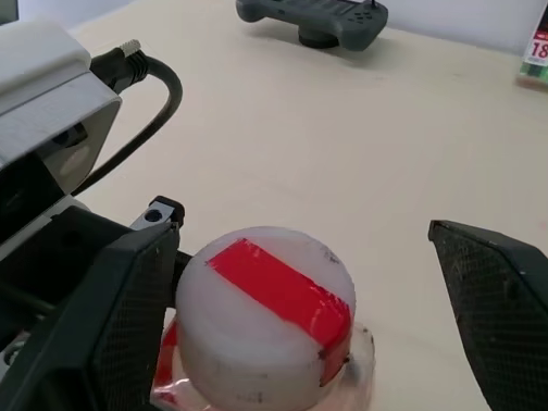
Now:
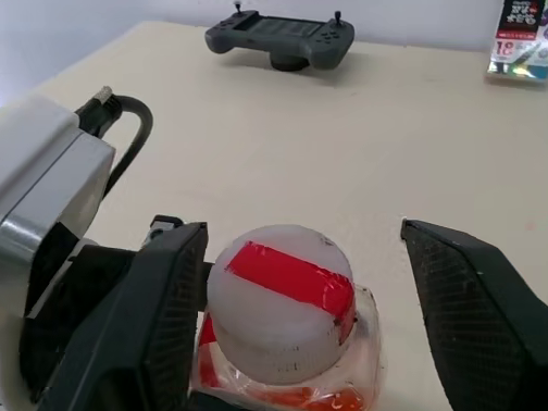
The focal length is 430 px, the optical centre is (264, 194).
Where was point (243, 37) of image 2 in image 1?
[274, 7]
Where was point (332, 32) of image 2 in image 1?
[365, 12]
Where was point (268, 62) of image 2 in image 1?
[296, 37]
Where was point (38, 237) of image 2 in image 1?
moved
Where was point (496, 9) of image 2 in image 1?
[537, 8]
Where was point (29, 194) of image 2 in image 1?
moved
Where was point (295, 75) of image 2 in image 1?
[323, 54]
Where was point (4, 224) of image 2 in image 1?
moved
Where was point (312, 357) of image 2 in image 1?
moved
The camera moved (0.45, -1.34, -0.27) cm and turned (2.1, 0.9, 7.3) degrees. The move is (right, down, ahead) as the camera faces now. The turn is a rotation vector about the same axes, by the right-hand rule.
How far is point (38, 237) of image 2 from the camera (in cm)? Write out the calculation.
Same point in image 1: it moved, so can't triangulate
Estimated depth ≈ 9.7 cm
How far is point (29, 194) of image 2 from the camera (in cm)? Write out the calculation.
Same point in image 1: it moved, so can't triangulate
Estimated depth ≈ 10.1 cm
